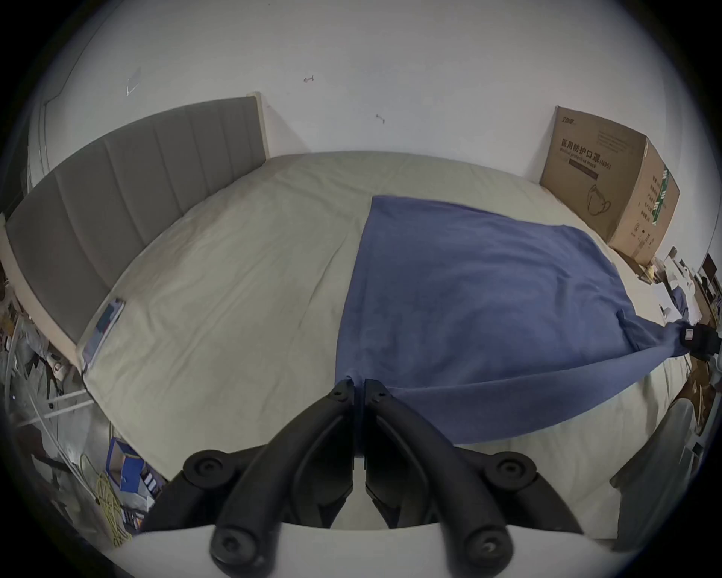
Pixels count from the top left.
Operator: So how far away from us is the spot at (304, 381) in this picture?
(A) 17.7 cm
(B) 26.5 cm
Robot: A
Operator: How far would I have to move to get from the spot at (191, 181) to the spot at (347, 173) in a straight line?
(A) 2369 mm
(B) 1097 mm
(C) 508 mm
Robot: C
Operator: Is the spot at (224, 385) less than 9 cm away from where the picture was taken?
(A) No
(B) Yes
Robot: A
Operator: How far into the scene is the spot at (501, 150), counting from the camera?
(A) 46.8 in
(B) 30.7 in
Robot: B
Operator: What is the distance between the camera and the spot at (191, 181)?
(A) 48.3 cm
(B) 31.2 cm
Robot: A
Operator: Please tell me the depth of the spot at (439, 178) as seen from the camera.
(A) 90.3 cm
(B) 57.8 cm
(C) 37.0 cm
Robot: B
